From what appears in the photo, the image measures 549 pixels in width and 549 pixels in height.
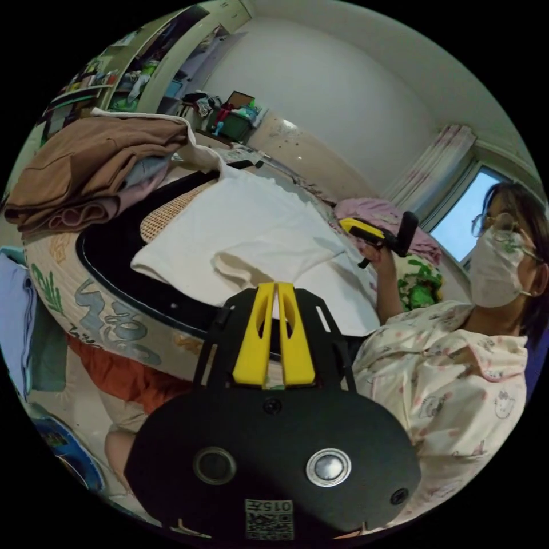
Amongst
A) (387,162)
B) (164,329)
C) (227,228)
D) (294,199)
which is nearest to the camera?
(164,329)

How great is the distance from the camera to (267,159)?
7.201 feet

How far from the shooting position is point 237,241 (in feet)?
1.170

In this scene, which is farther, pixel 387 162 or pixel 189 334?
pixel 387 162

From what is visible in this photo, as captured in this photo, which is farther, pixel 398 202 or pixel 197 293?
pixel 398 202

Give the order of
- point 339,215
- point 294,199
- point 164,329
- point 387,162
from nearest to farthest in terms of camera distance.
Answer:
point 164,329
point 294,199
point 339,215
point 387,162

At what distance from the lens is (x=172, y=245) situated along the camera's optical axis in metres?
0.237

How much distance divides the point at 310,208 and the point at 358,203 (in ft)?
3.587

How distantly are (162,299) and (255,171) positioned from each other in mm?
1209

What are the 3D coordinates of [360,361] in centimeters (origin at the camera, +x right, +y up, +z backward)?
(21.6, -20.5, -35.0)

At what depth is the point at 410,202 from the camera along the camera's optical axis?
1.733 meters

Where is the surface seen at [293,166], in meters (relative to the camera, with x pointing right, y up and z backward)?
(0.290, 1.978, -2.362)

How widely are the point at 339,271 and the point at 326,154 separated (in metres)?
2.804

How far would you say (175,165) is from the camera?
480 mm

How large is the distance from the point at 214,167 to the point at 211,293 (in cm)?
55.8

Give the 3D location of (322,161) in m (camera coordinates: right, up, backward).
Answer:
(0.806, 2.091, -2.303)

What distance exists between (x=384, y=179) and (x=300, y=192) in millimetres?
2399

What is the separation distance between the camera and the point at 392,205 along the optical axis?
1645 millimetres

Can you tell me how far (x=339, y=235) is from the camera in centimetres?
106.7

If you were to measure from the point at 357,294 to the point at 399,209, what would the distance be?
2.399m

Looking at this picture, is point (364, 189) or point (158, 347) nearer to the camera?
point (158, 347)

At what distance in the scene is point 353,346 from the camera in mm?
374

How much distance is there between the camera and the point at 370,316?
511 millimetres
